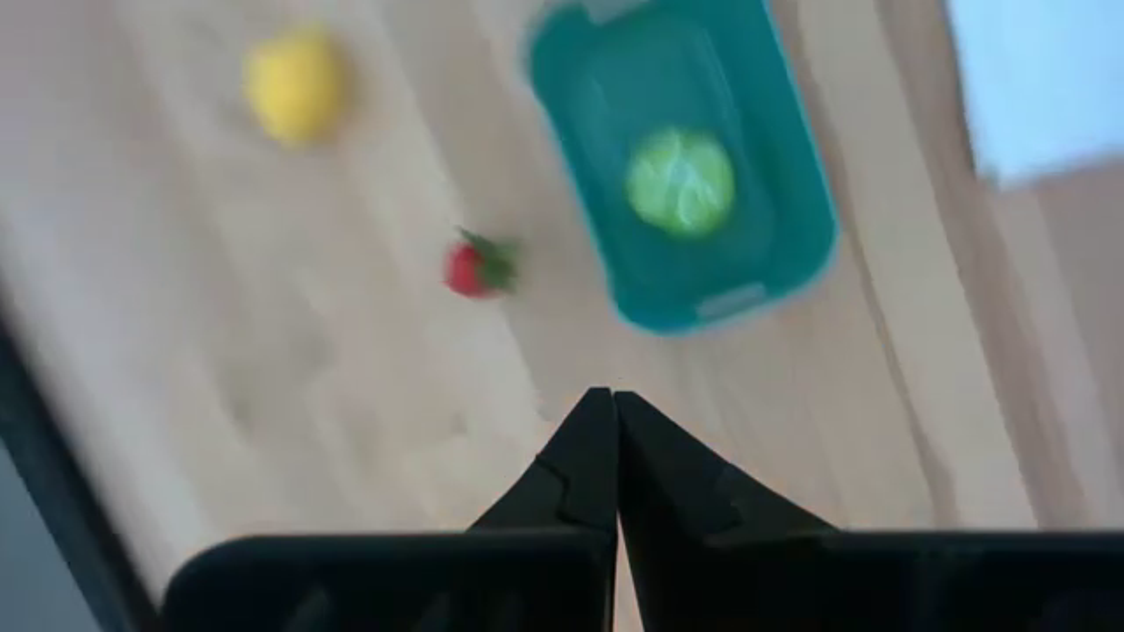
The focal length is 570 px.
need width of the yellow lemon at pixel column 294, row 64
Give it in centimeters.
5.0cm
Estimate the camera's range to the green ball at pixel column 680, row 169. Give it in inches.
10.1in
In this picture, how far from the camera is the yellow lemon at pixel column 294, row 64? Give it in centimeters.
27.4cm
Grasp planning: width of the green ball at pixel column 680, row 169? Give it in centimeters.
5.1cm
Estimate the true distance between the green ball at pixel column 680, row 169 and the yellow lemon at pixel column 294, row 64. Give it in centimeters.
19.3cm
